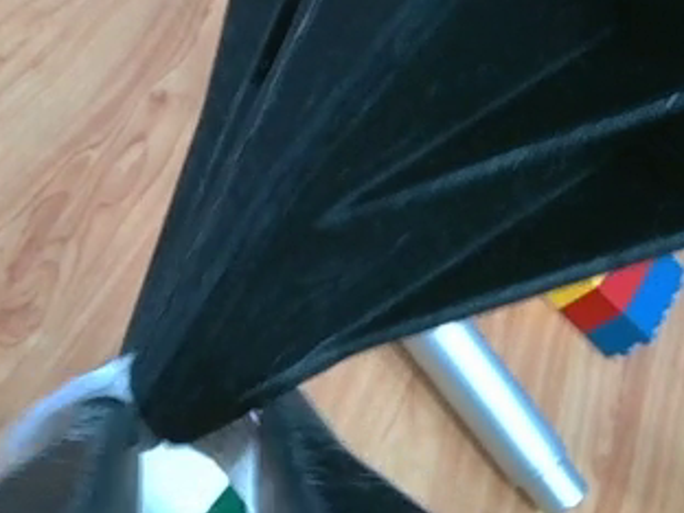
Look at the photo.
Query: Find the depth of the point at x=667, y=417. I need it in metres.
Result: 0.552
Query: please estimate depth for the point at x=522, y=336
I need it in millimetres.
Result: 526
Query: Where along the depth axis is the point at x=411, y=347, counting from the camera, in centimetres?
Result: 46.8
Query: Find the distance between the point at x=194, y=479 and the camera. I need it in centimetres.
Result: 34.4
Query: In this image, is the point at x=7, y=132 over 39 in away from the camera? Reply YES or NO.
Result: NO
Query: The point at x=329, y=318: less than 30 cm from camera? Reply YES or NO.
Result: YES
